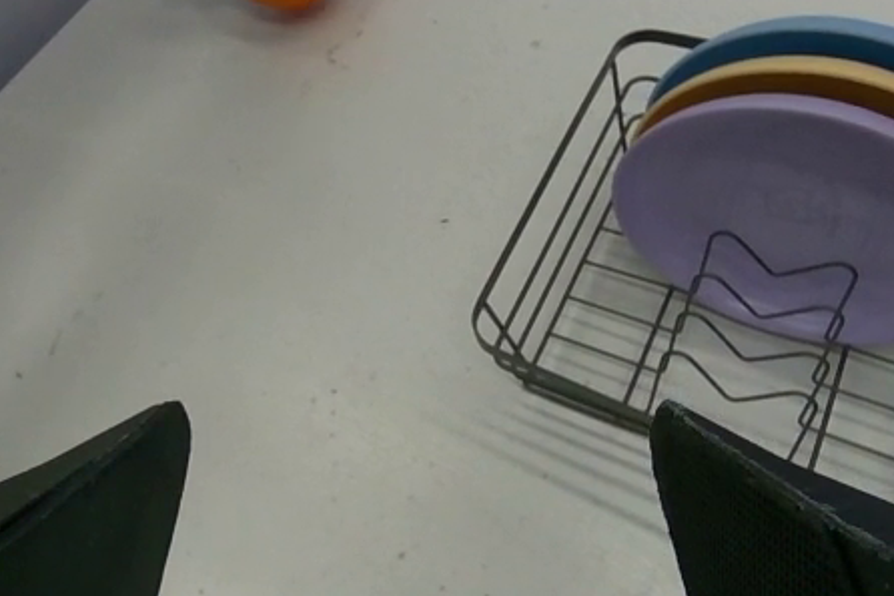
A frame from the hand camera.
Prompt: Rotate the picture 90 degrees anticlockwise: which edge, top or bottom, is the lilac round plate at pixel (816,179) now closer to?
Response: Top

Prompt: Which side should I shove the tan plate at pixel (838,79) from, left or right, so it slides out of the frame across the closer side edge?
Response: Left

